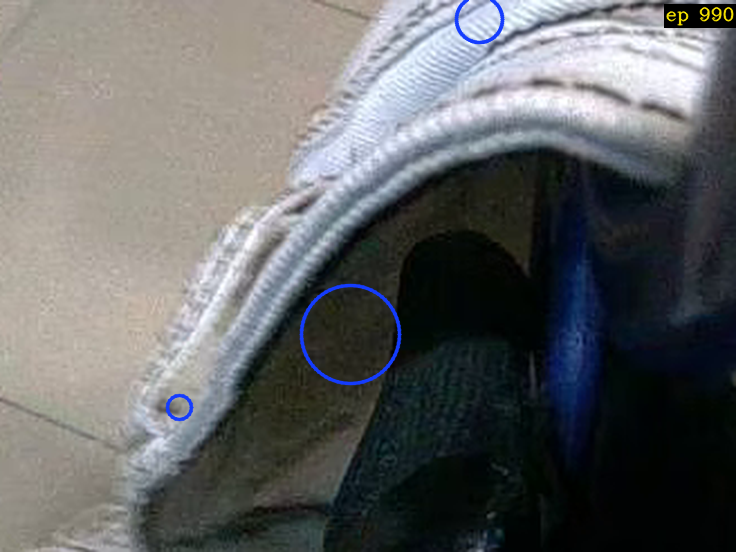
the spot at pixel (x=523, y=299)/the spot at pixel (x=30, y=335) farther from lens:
the spot at pixel (x=30, y=335)
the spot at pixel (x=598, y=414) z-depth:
7 centimeters
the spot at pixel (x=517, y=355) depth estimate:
7 centimeters
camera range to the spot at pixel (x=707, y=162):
7 centimeters
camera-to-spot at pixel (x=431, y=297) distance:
8 centimeters
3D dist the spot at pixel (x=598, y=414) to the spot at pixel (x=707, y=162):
2 centimeters
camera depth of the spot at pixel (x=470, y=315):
8 centimeters
